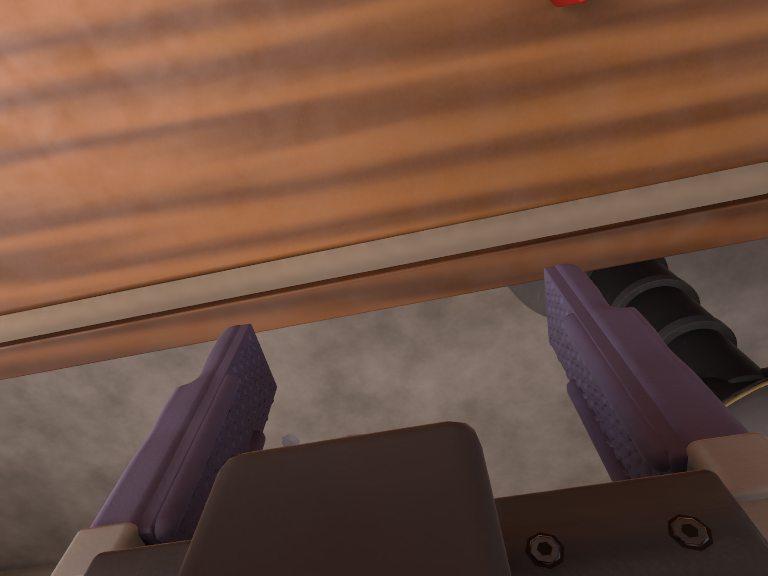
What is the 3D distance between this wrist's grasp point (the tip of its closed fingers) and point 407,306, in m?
1.37

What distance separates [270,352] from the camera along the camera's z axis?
1616 millimetres

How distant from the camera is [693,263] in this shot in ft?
4.75

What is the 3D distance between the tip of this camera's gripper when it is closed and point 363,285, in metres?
0.25

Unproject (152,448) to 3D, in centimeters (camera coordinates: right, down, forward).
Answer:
(-5.4, 3.7, 11.0)

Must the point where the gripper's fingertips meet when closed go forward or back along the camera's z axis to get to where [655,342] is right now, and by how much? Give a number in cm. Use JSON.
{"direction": "back", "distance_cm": 5.3}

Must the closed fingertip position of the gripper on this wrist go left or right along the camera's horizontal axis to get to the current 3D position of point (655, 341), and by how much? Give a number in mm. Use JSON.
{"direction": "right", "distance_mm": 55}

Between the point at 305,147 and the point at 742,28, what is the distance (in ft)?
1.04

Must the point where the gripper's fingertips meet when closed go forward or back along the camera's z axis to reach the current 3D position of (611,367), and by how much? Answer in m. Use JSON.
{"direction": "back", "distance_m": 0.056}

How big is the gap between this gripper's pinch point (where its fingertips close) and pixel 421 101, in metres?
0.24

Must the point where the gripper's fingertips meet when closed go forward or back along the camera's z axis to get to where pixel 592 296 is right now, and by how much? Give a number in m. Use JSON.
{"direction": "back", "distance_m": 0.032}

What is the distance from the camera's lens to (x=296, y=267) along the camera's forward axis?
1.535 feet

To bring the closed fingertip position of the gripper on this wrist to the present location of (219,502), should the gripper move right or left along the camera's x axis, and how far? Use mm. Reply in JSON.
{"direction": "left", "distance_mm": 23}

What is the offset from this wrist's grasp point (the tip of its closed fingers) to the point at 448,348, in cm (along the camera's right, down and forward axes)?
(21.3, 19.1, 144.5)

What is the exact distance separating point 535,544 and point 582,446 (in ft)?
6.51

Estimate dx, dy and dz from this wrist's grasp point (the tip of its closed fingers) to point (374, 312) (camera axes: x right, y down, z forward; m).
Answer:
(-0.037, 0.065, 1.381)

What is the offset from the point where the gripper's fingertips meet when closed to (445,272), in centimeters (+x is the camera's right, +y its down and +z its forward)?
(4.6, -2.7, 24.1)

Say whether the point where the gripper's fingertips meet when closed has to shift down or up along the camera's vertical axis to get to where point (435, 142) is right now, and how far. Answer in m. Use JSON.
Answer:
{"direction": "up", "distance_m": 0.126}

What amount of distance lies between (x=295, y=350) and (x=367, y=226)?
1278 millimetres

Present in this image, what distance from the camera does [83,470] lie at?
1.89m
